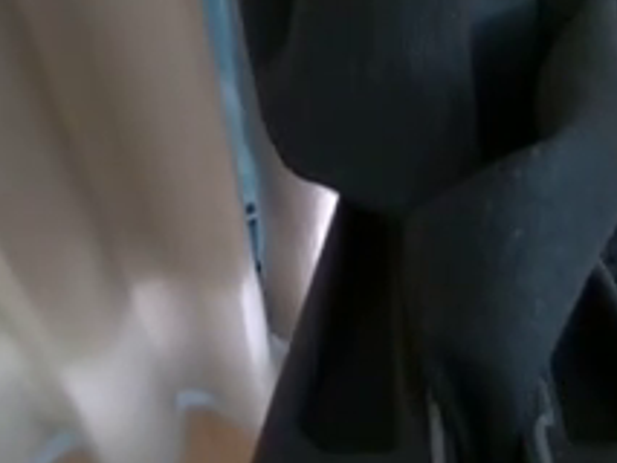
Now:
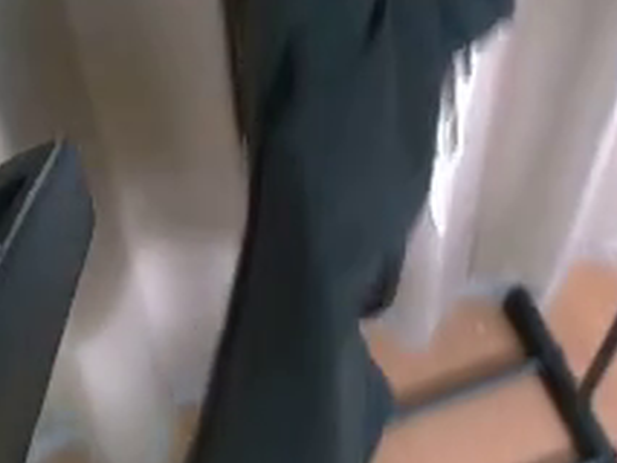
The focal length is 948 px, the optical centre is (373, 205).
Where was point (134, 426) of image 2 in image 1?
[138, 439]
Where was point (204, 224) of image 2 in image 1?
[205, 248]
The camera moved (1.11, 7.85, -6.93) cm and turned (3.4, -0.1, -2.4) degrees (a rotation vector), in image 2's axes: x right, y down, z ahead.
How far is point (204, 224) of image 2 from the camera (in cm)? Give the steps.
Match in image 1: (205, 248)
Lens distortion: small
With the camera's turn undone = (205, 248) rotated by (-3.4, 0.1, 2.4) degrees = (203, 297)
Shift in y = 297 - 224 = 73 px
Pixels from centre = 297 - 205 = 92 px
Depth = (focal length · move down - pixels from centre · move ahead) / shift = (948 · 7.85 - 92 · (-6.93)) / 73 = (7441.8 - (-637.56)) / 73 = 8079.36 / 73 = 110.7 cm
